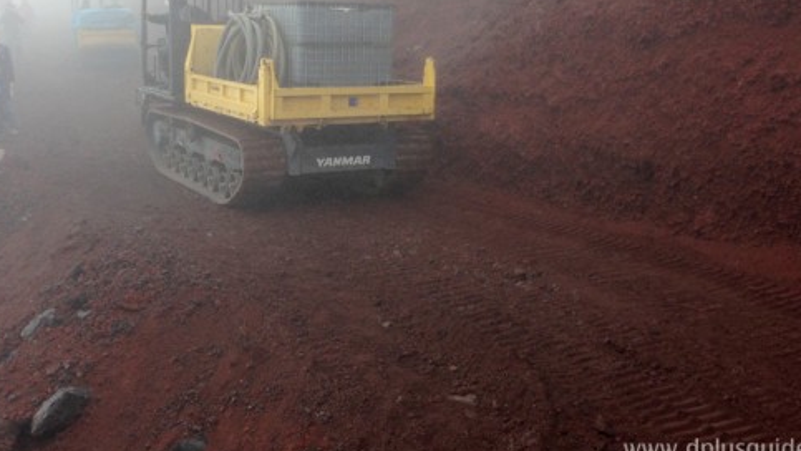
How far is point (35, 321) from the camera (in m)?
6.617
